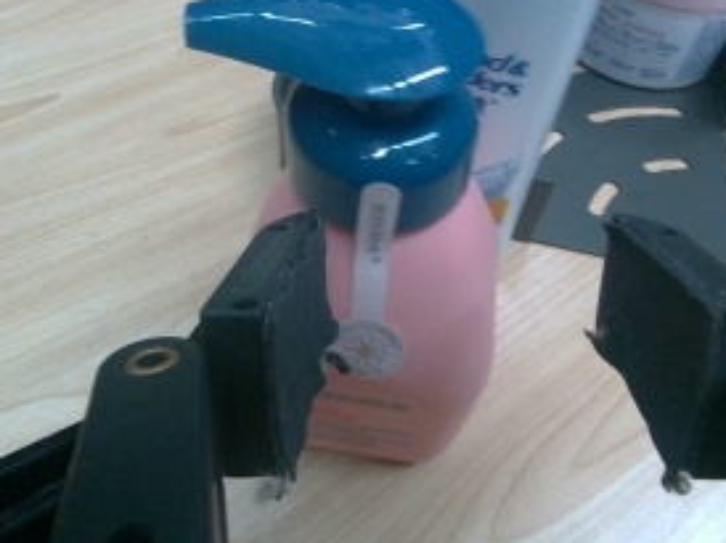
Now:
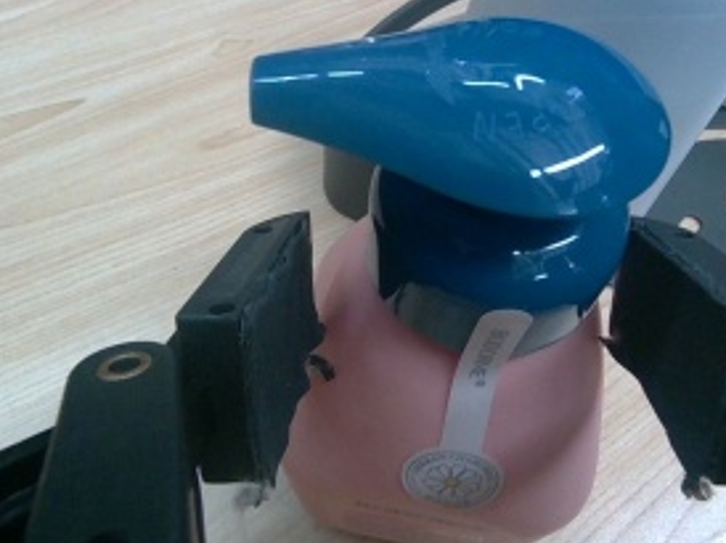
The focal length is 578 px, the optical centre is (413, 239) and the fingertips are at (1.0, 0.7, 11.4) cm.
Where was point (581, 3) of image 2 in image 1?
out of view
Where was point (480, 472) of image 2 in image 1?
[386, 340]
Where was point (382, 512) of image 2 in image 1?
[321, 402]
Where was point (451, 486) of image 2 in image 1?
[365, 355]
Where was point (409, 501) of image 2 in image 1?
[340, 385]
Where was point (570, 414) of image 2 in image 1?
[459, 291]
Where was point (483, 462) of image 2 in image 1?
[387, 330]
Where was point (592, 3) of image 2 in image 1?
out of view
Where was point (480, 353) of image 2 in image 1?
[370, 230]
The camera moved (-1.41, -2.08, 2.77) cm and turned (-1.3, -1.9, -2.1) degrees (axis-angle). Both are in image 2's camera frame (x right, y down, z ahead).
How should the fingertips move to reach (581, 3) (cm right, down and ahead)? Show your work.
In image 1: out of view, so can't triangulate
Estimated depth ~ 10.0 cm
Right of the camera = (x - centre x) * depth / focal length = (581 - 413) * 10.0 / 578 = 2.9 cm
Down from the camera = (y - centre y) * depth / focal length = (3 - 239) * 10.0 / 578 = -4.1 cm
From the fingertips = (right, down, depth) - fingertips = (2.9, -4.1, 10.0) - (1.0, 0.7, 11.4) = (1.9, -4.8, -1.4) cm
Between the fingers? no
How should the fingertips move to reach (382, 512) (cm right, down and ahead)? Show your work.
In image 1: (321, 402)
Lens distortion: small
With the camera's turn undone = (321, 402) rotated by (1.3, 1.9, 2.1) degrees = (335, 384)
Shift in y = 384 - 512 = -128 px
Pixels from centre = 384 - 239 = 145 px
Depth = (focal length * move down - pixels from centre * move ahead) / shift = (578 * (-2.08) - 145 * 2.77) / (-128) = (-1202.24 - 401.65) / (-128) = -1603.89 / (-128) = 12.5 cm
Right of the camera = (x - centre x) * depth / focal length = (382 - 413) * 12.5 / 578 = -0.7 cm
Down from the camera = (y - centre y) * depth / focal length = (512 - 239) * 12.5 / 578 = 5.9 cm
From the fingertips = (right, down, depth) - fingertips = (-0.7, 5.9, 12.5) - (1.0, 0.7, 11.4) = (-1.7, 5.2, 1.1) cm
Between the fingers? no
